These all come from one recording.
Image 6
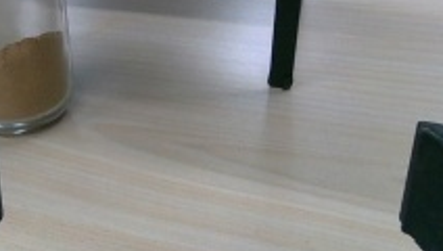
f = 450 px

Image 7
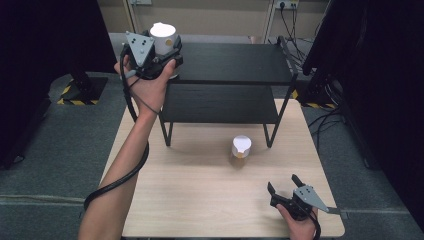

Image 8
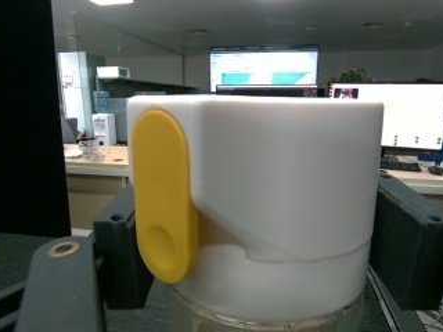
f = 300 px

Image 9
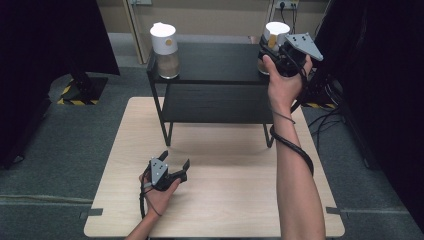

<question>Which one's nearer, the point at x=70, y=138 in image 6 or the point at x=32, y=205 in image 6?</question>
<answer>The point at x=32, y=205 in image 6.</answer>
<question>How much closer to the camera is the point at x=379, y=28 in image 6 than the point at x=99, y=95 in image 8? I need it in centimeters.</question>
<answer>388.2 cm.</answer>
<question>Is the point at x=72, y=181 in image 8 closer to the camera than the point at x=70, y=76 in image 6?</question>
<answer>No.</answer>
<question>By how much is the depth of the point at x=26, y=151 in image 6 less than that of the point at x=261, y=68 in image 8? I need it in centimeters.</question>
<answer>365.4 cm.</answer>
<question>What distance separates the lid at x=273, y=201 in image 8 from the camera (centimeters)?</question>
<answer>About 6.1 cm.</answer>
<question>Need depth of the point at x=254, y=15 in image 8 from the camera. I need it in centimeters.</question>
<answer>About 424.6 cm.</answer>
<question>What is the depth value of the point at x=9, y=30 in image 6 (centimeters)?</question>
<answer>About 21.7 cm.</answer>
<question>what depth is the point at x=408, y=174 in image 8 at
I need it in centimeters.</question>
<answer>About 131.7 cm.</answer>
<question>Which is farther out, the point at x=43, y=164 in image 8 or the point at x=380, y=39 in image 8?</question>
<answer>The point at x=380, y=39 in image 8.</answer>
